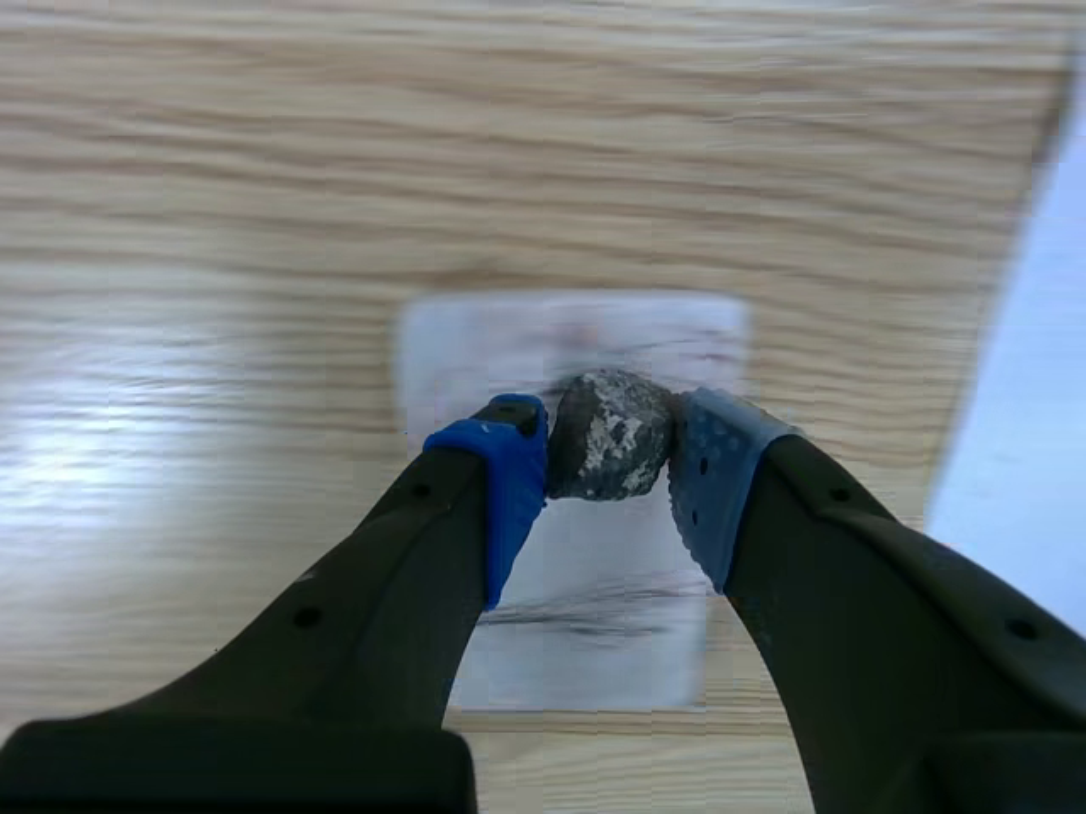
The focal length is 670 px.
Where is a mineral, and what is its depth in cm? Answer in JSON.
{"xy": [610, 434], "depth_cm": 12.3}
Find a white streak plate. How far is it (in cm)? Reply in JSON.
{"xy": [679, 340], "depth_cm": 11.6}
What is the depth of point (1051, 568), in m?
0.155
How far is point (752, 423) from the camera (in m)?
0.112
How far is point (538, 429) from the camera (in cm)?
12.7
